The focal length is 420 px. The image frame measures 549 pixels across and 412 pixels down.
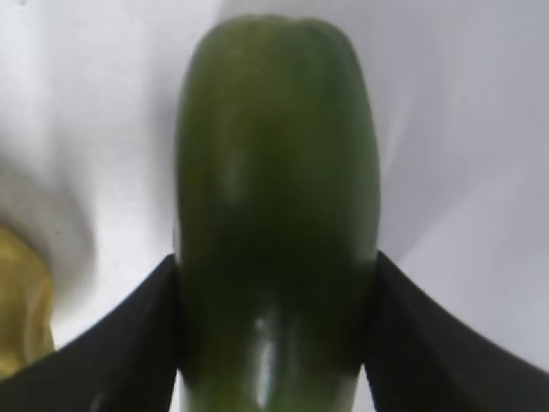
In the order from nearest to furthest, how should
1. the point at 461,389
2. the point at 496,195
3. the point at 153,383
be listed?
the point at 461,389 → the point at 153,383 → the point at 496,195

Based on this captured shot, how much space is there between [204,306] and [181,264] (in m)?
0.011

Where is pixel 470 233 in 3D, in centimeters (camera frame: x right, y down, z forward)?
(5.4, 1.2, 11.7)

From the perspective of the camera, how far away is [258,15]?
0.094 meters

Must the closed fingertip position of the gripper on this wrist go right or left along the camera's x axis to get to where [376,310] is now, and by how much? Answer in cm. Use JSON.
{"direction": "right", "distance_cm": 2.4}

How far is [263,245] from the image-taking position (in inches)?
3.28

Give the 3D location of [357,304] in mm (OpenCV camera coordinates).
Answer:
(18, 25, 94)

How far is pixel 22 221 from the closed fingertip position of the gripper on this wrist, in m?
0.075

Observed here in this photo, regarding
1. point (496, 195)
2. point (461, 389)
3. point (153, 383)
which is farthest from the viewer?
point (496, 195)

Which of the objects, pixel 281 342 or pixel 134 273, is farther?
pixel 134 273

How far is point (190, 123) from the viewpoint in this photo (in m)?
0.087

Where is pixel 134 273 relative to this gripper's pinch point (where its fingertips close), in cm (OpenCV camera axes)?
(-4.3, 0.0, 0.9)

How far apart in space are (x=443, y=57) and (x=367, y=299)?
0.059 metres

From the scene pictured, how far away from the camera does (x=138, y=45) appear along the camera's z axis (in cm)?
10.1

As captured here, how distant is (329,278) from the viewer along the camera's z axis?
8.8cm

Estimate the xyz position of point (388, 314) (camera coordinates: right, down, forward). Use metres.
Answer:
(0.024, 0.026, 0.090)

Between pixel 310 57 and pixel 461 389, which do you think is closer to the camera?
pixel 461 389

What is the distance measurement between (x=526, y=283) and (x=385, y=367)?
59 millimetres

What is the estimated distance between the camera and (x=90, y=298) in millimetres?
135

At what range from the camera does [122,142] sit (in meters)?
0.112

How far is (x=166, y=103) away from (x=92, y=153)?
1.02 inches

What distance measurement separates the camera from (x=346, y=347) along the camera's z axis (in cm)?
9.5

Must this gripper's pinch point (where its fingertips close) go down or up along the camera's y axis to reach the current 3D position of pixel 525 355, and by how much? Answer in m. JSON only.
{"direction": "down", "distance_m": 0.027}

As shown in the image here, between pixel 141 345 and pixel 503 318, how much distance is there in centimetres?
10.8

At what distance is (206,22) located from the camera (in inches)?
3.86

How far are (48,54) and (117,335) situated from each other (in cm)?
7.0

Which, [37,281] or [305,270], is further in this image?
[37,281]
